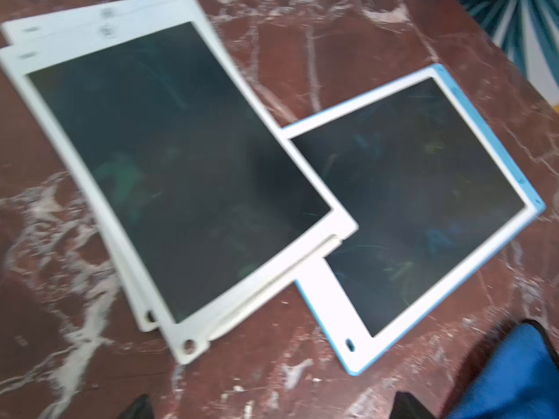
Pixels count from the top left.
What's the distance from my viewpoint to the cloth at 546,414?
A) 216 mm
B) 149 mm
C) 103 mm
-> A
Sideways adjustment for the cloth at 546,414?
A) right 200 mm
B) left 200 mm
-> A
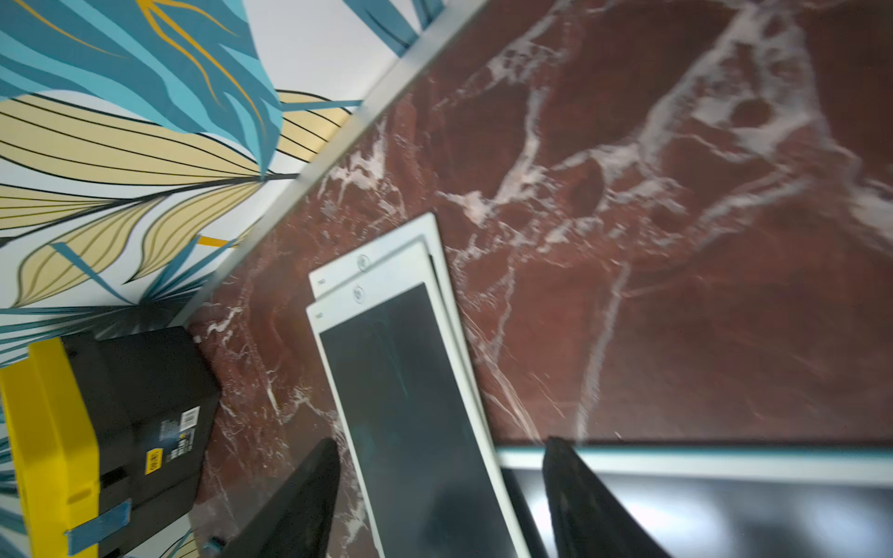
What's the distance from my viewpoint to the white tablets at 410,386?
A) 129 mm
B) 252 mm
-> B
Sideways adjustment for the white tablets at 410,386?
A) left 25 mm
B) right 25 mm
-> A
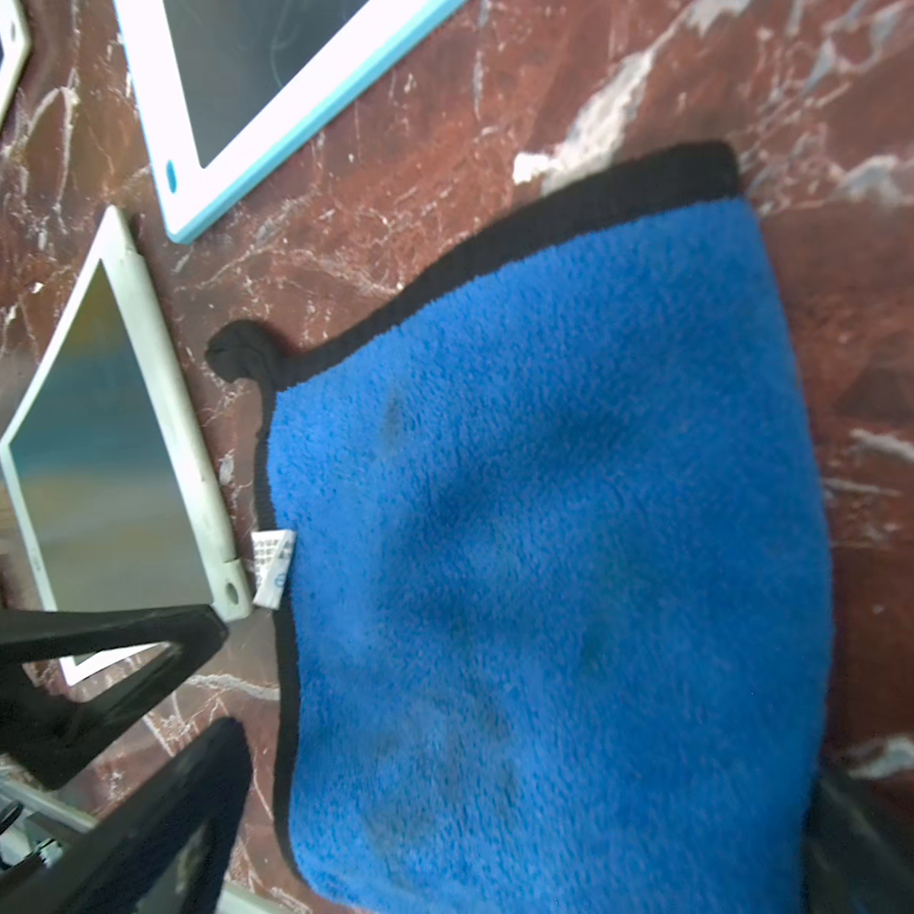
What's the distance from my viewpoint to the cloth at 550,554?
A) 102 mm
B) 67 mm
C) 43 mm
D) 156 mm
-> A
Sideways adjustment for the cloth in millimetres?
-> Right 10 mm.
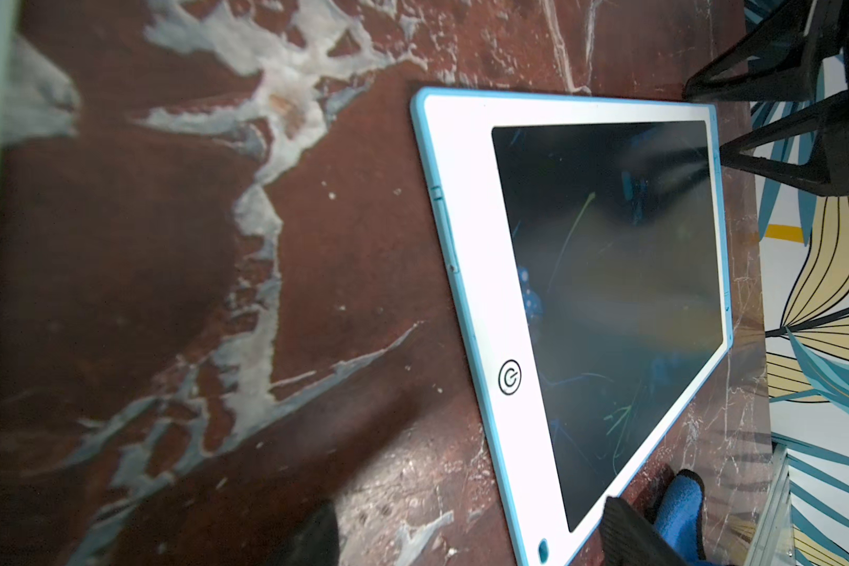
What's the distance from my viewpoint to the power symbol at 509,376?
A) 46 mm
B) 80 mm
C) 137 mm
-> C
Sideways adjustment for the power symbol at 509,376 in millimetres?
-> Right 15 mm.
